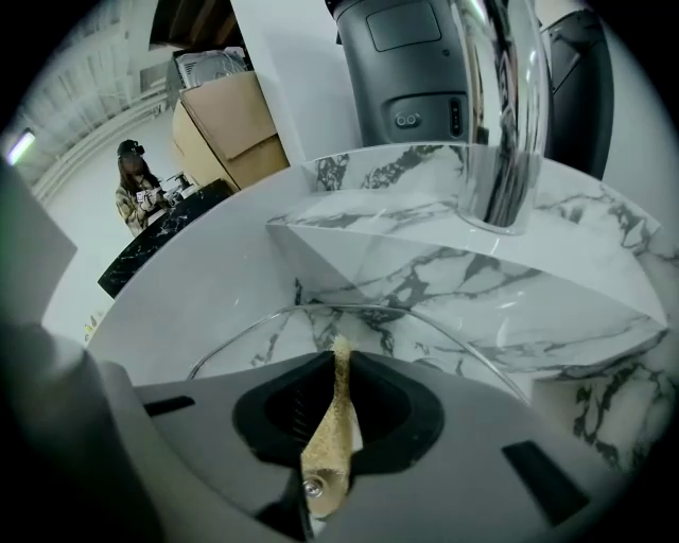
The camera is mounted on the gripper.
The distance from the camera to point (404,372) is 2.8 inches.
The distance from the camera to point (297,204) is 7.0 inches.
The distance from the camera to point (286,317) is 8.8 inches.
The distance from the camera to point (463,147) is 3.3 inches.
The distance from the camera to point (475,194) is 2.8 inches.
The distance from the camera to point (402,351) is 6.2 inches.
